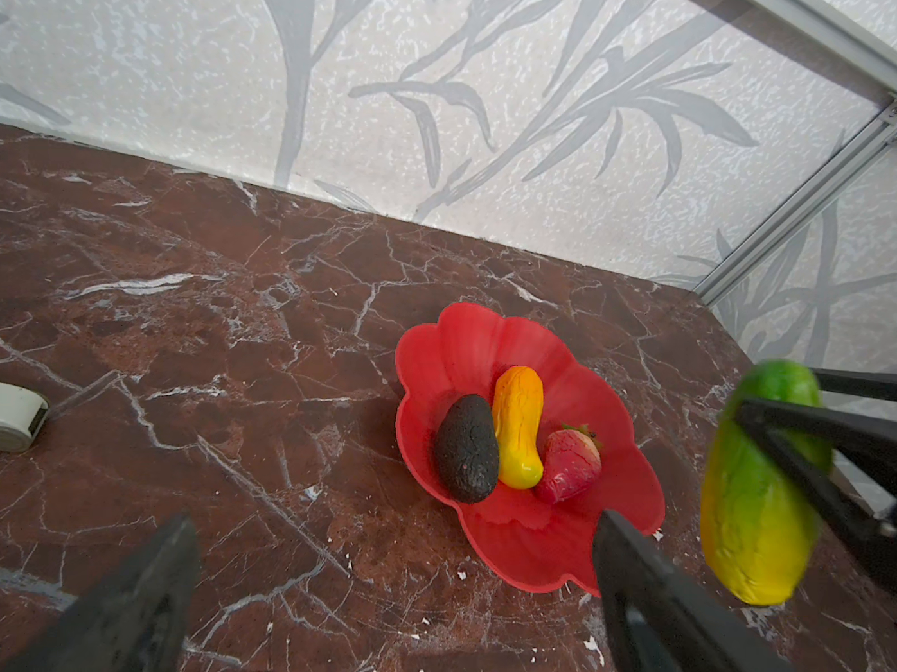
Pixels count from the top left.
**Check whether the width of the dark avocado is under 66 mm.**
yes

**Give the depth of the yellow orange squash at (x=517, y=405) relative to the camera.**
roughly 394 mm

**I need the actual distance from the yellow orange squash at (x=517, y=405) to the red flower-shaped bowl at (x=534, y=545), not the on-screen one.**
roughly 105 mm

